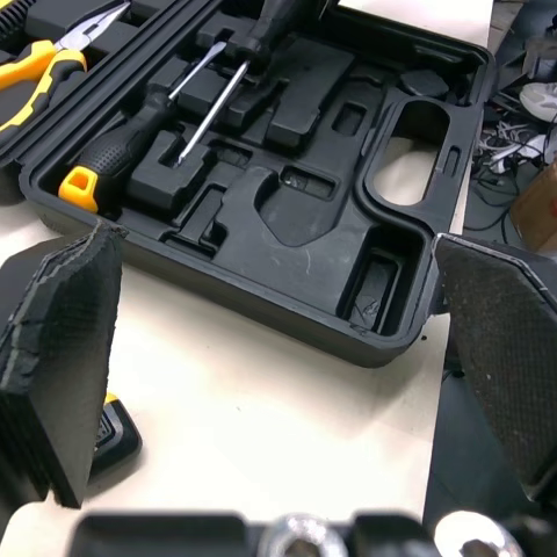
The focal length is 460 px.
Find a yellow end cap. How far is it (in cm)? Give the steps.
Pixel: (79, 185)
Edge pixels: (75, 205), (91, 171)
Size in the image = sqrt((91 - 75)**2 + (205 - 171)**2) = 38 px
Actual size ~ 1.7 cm
Distance from the camera = focal length * actual size / size in the image = 460 * 1.7 / 38 = 20.6 cm
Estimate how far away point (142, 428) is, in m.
0.180
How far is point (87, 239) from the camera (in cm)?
8.5
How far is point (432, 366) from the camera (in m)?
0.199
